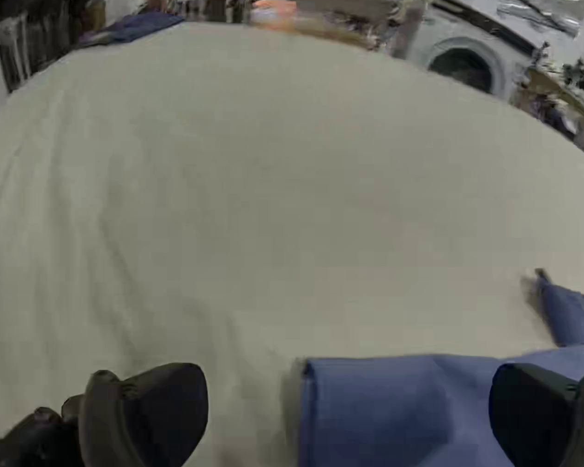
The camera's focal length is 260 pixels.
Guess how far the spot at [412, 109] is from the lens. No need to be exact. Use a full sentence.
Seen from the camera, the spot at [412, 109] lies at a depth of 0.32 meters.
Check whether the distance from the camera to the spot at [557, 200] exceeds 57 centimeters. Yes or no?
No
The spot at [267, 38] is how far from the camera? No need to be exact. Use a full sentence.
The estimated depth of the spot at [267, 38] from the camera is 0.49 meters.
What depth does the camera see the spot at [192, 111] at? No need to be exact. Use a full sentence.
Relative to the camera, the spot at [192, 111] sits at a depth of 0.25 meters.
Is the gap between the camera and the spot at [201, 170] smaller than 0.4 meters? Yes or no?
Yes
